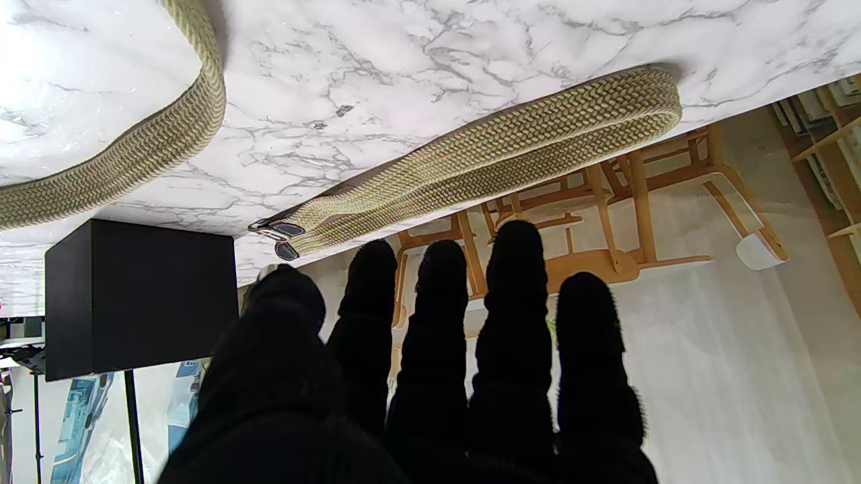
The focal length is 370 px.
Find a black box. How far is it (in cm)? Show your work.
Position in the image: (142, 310)
Edge pixels: (140, 225), (142, 366)
Apparent size = sqrt((142 - 140)**2 + (366 - 225)**2) = 141 px
Real size ~ 14.3 cm
Distance from the camera = focal length * real size / apparent size = 370 * 14.3 / 141 = 37.5 cm
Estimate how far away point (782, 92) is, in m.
0.313
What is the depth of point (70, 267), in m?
0.367
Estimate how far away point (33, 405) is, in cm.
241.3
